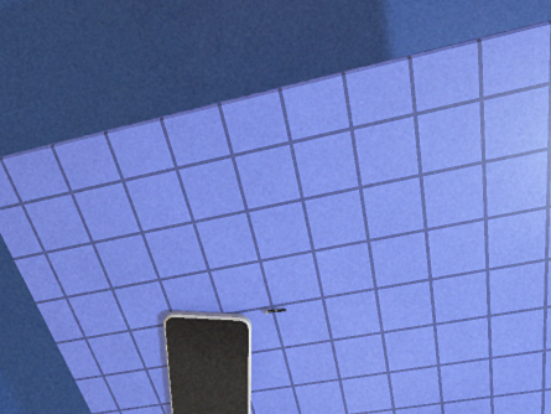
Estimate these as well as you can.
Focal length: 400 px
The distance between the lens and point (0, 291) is 112.2 centimeters.
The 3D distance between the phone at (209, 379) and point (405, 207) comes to 22.7 centimeters.
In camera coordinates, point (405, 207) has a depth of 30.6 centimeters.
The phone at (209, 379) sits 35.3 centimeters from the camera.
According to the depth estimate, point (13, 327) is 115.9 centimeters from the camera.
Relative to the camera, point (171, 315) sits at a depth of 33.4 centimeters.
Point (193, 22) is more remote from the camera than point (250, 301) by 55.9 centimeters.
